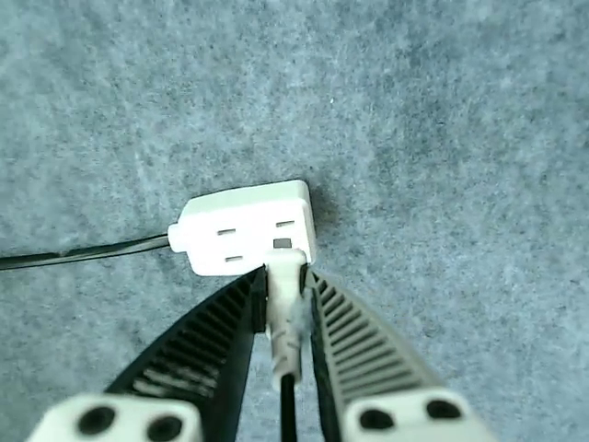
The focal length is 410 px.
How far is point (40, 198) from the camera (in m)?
0.164
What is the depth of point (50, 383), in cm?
20.9
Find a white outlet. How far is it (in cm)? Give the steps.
Pixel: (241, 226)
Edges: (169, 242), (312, 220)
Apparent span = √((312 - 169)² + (242 - 220)²) = 145 px
Real span ≈ 5.7 cm
Depth = focal length × real span / apparent span = 410 × 5.7 / 145 = 16.1 cm
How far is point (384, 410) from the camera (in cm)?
7.5
